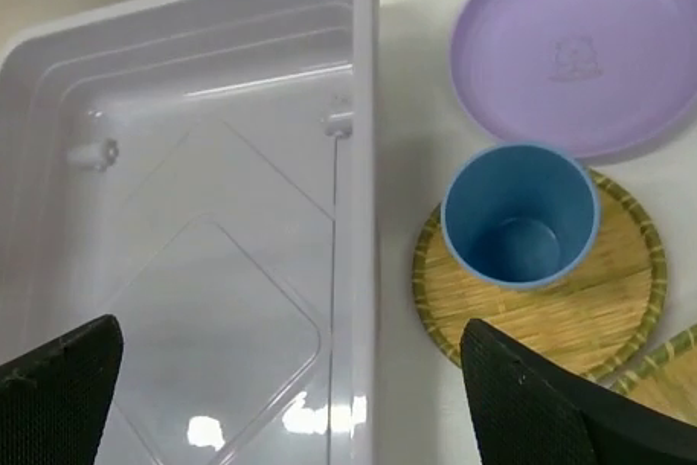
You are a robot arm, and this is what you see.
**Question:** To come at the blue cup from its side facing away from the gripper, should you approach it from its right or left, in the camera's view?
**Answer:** Right.

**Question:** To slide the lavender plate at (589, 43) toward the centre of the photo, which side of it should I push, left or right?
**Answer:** Right.

